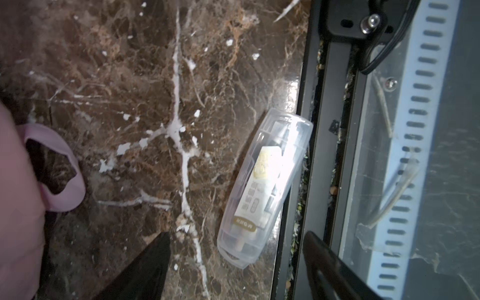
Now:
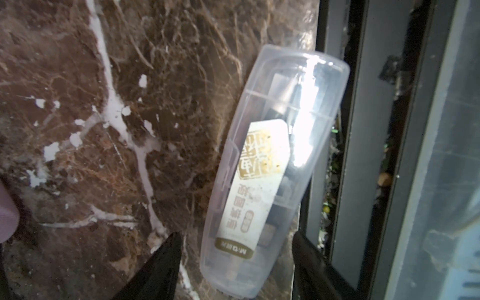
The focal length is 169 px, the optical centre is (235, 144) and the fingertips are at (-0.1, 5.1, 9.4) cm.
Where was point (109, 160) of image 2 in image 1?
[163, 158]
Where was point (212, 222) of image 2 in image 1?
[232, 205]
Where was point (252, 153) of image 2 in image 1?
[261, 163]
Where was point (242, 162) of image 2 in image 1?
[255, 168]
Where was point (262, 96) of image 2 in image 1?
[267, 132]
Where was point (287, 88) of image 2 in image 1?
[281, 130]
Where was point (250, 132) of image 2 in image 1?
[261, 152]
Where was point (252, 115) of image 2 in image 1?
[262, 141]
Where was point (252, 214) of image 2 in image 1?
[258, 200]
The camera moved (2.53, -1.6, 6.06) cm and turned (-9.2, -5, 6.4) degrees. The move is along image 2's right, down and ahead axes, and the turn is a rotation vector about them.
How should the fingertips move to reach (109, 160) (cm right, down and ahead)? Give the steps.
Same point in image 1: (163, 158)
Lens distortion: small
Without the rotation = (163, 158) rotated by (9.2, 5, -6.4) degrees = (181, 138)
Parallax in x = 181 - 109 = 72 px
Pixels from centre = 181 - 235 = -54 px
Depth = (focal length · move right - pixels from centre · move ahead) / parallax = (169 · 2.53 - (-54) · 6.06) / 72 = (427.57 - (-327.24)) / 72 = 754.81 / 72 = 10.5 cm
Right of the camera = (x - centre x) · depth / focal length = (109 - 235) · 10.5 / 169 = -7.8 cm
Down from the camera = (y - centre y) · depth / focal length = (160 - 144) · 10.5 / 169 = 1.0 cm
Offset = (right, down, depth) - fingertips = (-7.8, 1.0, 10.5) - (-0.1, 5.1, 9.4) = (-7.7, -4.1, 1.1) cm
Is that point where the fingertips would close? no
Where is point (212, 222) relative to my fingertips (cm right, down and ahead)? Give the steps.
Same point in image 1: (232, 205)
Lens distortion: small
Without the rotation = (232, 205) rotated by (9.2, 5, -6.4) degrees = (252, 175)
Parallax in y = 175 - 222 = -47 px
Pixels from centre = 175 - 144 = 31 px
Depth = (focal length · move down - pixels from centre · move ahead) / parallax = (169 · (-1.6) - 31 · 6.06) / (-47) = (-270.4 - 187.86) / (-47) = -458.26 / (-47) = 9.8 cm
Right of the camera ≈ -1.3 cm
Down from the camera ≈ 4.2 cm
Offset = (right, down, depth) - fingertips = (-1.3, 4.2, 9.8) - (-0.1, 5.1, 9.4) = (-1.2, -0.9, 0.4) cm
Is that point where the fingertips would close? maybe
